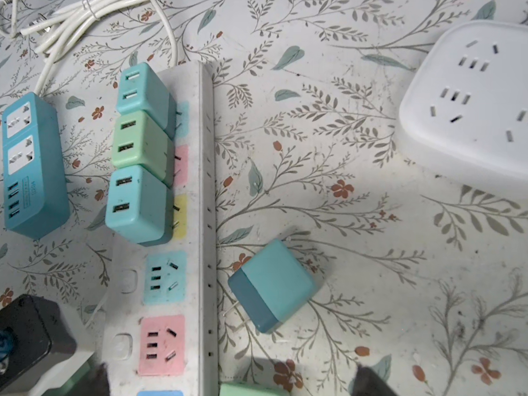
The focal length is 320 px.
Getting the white square socket block located at (508, 104) to the white power strip means moving it which way on screen, right or left? Left
Versus the white square socket block located at (508, 104), is the teal plug further right or further left in the image? Left
If the white power strip were slid to the white square socket block located at (508, 104), which way would it move in the image, down or up? Up
With respect to the picture, does the teal plug head down or up to reach the white power strip? Up
